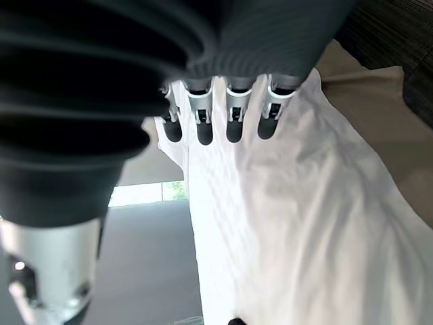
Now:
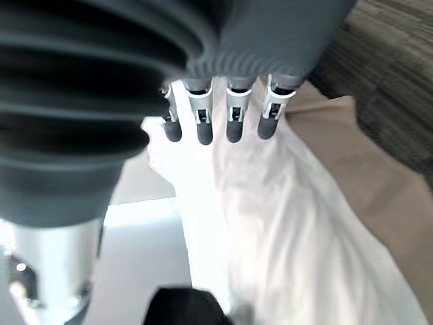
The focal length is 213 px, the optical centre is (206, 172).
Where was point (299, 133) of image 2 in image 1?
[337, 106]
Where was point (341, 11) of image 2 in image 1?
on the gripper
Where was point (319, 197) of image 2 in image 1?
[366, 179]
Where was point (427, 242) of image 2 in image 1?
out of view
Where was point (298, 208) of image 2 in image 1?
[342, 191]
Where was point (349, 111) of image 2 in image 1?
[397, 83]
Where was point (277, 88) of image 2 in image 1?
on the gripper
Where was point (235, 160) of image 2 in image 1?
hidden
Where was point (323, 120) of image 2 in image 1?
[365, 94]
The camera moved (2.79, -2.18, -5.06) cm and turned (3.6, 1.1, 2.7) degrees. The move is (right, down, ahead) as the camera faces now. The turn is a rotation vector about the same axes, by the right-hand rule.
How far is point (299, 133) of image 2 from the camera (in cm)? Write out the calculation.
Same point in image 1: (337, 106)
Lens distortion: small
Without the rotation = (337, 106) rotated by (-3.6, -1.1, -2.7) degrees = (326, 115)
Shift in x = 326 - 299 = 27 px
Pixels from centre = 326 - 206 = 120 px
Depth = (focal length · move right - pixels from centre · move ahead) / shift = (213 · 2.79 - 120 · (-5.06)) / 27 = (594.27 - (-607.2)) / 27 = 1201.47 / 27 = 44.5 cm
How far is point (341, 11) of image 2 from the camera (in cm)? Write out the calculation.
Same point in image 1: it moves with the camera, so can't triangulate
Estimated depth ≈ 6.2 cm
